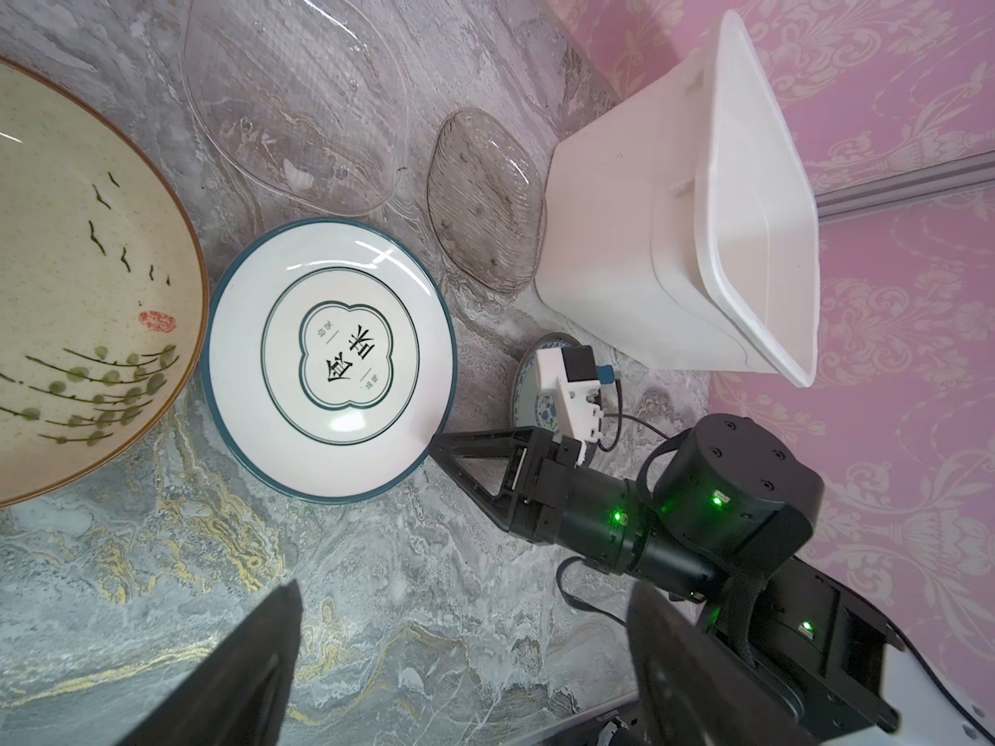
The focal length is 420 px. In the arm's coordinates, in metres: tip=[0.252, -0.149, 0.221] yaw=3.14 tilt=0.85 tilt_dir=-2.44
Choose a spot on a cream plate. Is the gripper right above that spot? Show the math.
Cream plate: pixel (1, 291)
Where the gripper would land: (228, 469)
Gap right in the image ~ -0.095 m
Gap up in the image ~ 0.089 m
Image right, in the arm's axes = (cos(yaw), sin(yaw)) = (cos(3.14), sin(3.14)) = (-1.000, 0.002)
Image up, in the arm's axes = (-sin(yaw), cos(yaw)) = (-0.002, -1.000)
Move = gap right * image right + gap up * image up = -0.095 * (-1.000, 0.002) + 0.089 * (-0.002, -1.000) = (0.095, -0.089) m
New position = tip + move = (0.252, -0.149) + (0.095, -0.089) = (0.347, -0.238) m
Distance to move = sqrt(0.095**2 + (-0.089)**2) = 0.130 m
Lined up (within 0.02 m)? 0.130 >= 0.02, so no
